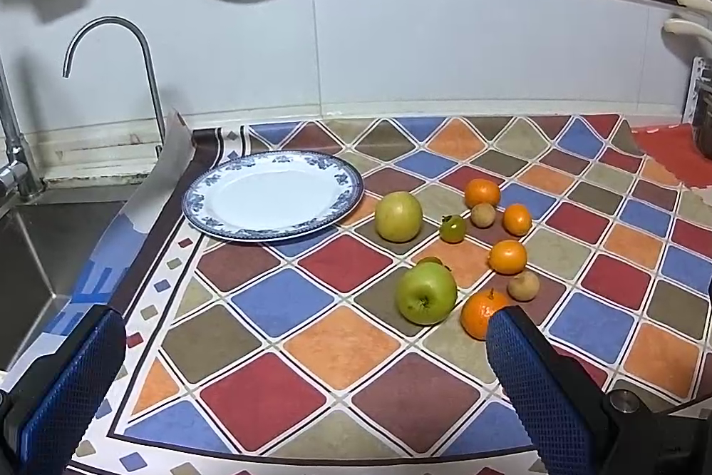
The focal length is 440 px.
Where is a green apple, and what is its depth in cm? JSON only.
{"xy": [425, 294], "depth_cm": 32.1}
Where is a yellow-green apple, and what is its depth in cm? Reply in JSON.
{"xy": [398, 215], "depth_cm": 42.4}
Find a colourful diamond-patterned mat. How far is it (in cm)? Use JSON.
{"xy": [311, 321], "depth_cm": 35.3}
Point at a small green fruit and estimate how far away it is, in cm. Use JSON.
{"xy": [452, 228], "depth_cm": 42.3}
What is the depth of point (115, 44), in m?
0.62
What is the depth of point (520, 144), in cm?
61.6
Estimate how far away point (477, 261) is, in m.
0.40
